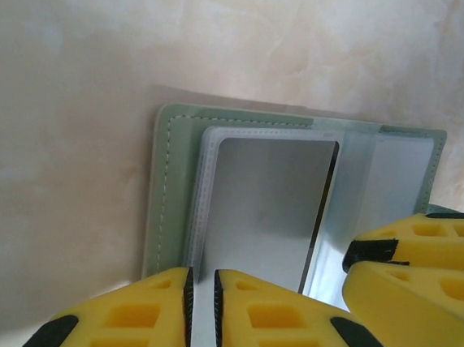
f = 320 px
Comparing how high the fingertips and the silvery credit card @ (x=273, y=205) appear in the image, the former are lower.
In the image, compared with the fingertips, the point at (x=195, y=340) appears lower.
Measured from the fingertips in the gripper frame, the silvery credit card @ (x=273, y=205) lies 25 millimeters to the right, 9 millimeters up and 29 millimeters forward.
